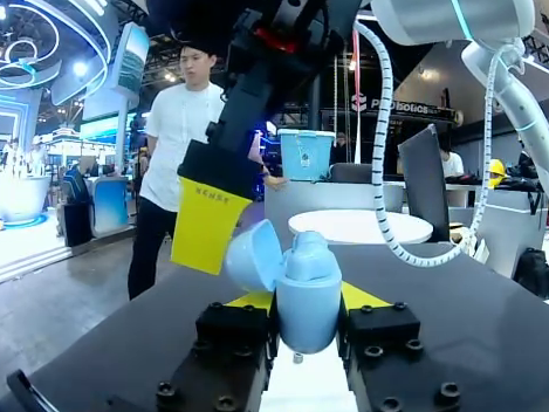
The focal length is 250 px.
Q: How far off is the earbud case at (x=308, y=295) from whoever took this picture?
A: Approx. 3.0 in
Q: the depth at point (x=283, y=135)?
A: Approx. 58.0 in
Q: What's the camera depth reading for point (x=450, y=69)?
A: Approx. 161.7 in
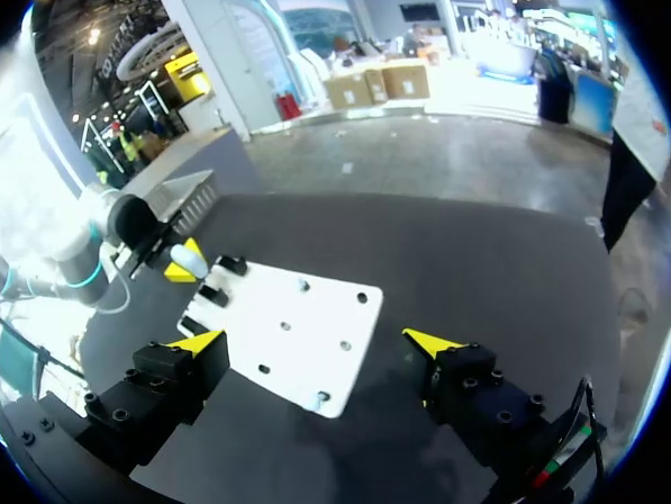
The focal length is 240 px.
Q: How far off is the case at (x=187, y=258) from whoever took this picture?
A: Approx. 10.2 in
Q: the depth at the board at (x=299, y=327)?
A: Approx. 10.9 in
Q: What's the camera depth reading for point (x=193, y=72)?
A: Approx. 125.6 in
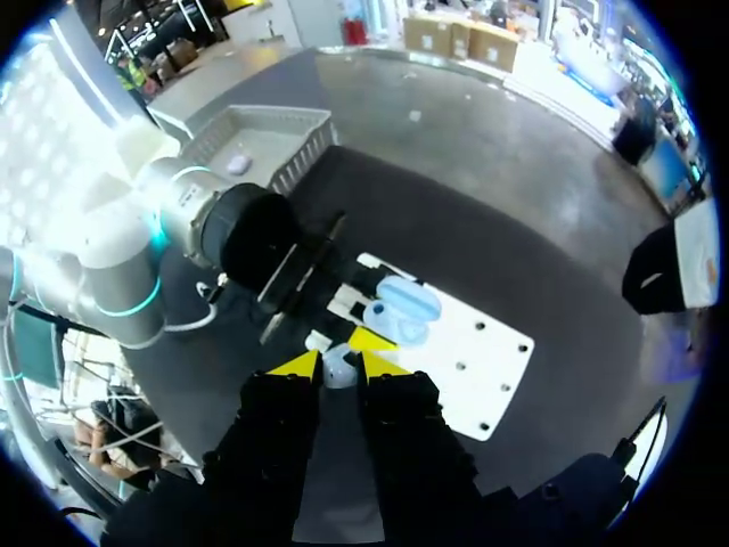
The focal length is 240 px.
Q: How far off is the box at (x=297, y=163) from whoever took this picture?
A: Approx. 15.0 in
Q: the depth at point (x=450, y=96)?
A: Approx. 53.3 in
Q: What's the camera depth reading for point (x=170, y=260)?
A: Approx. 16.0 in
